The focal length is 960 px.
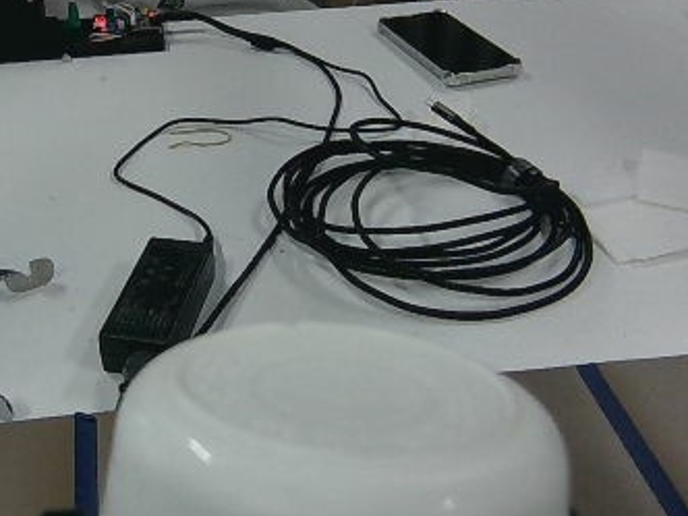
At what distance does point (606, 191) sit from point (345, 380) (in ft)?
2.164

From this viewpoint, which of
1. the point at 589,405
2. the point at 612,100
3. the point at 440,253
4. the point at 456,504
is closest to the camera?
the point at 456,504

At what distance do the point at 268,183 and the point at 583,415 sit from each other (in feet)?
1.218

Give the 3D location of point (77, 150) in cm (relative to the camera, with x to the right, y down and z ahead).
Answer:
(-22.6, -9.1, 79.4)

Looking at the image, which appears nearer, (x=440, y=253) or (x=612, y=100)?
(x=440, y=253)

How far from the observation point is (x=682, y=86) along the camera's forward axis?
90.9cm

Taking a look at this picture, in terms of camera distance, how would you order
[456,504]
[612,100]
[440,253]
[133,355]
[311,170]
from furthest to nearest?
[612,100]
[311,170]
[440,253]
[133,355]
[456,504]

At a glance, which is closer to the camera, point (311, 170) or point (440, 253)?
point (440, 253)

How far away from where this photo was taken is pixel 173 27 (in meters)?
1.013

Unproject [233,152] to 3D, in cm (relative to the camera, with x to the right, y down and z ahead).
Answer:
(-9.3, -8.9, 79.6)

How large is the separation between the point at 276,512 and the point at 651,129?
0.788 m

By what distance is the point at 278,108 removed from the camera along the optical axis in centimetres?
86.2

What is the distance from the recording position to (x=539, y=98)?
0.885m

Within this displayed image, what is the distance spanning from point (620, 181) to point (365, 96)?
242mm

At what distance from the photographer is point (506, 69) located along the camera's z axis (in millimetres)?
918

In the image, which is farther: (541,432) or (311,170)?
(311,170)

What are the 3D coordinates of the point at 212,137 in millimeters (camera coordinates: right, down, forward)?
(-113, -104, 816)

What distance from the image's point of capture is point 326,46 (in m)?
0.974

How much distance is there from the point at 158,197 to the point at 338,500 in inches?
25.40

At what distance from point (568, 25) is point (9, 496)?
2.652 ft

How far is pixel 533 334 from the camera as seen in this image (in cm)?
61.7

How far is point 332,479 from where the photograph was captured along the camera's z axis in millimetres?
111

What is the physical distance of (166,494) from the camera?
113mm
